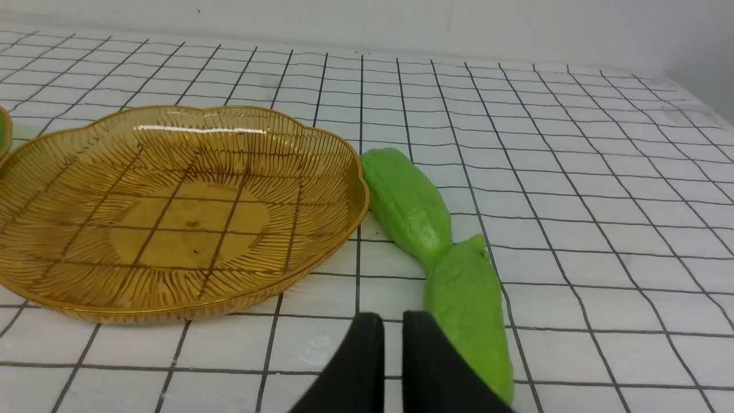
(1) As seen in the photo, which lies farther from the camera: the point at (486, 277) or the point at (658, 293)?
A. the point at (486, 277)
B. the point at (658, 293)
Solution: B
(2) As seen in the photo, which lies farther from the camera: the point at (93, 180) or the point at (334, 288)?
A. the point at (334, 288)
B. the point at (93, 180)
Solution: B
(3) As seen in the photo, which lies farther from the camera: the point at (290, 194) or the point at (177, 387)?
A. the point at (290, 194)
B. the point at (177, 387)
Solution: A
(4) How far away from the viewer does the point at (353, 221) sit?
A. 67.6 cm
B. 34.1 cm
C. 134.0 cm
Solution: B
